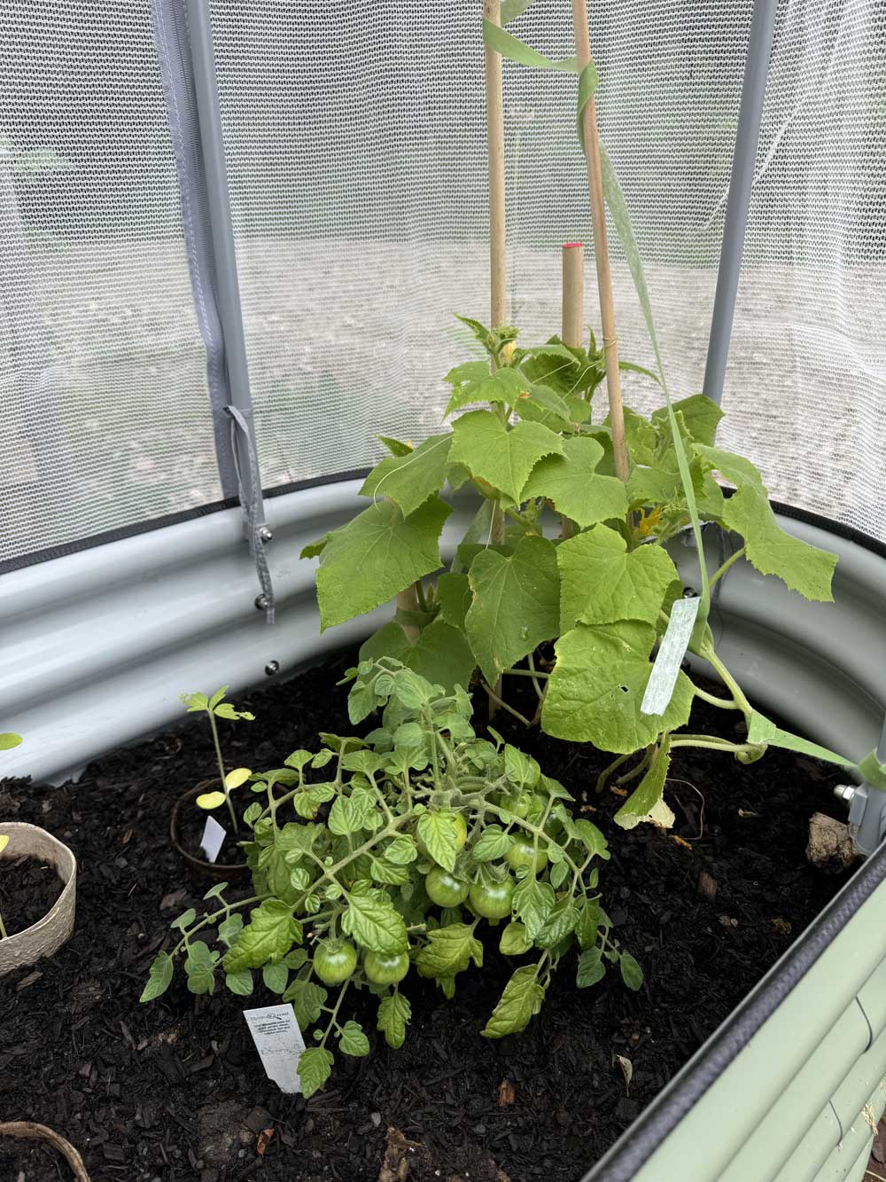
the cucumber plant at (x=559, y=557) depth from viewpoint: 34.4 in.
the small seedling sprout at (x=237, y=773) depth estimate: 38.9 in.
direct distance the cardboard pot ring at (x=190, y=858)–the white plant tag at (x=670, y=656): 19.0 in.
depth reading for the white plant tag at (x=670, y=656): 32.1 in.
